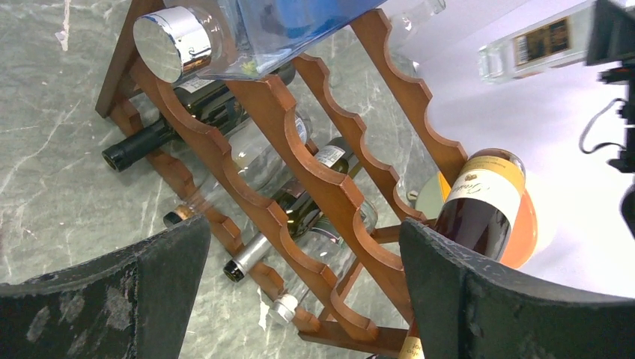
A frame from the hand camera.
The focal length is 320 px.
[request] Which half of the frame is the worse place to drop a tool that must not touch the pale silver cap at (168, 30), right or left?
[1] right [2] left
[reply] 2
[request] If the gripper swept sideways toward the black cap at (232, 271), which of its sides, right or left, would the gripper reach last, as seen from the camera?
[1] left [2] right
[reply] 1
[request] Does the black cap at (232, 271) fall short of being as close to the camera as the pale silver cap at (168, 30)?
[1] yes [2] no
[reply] 1
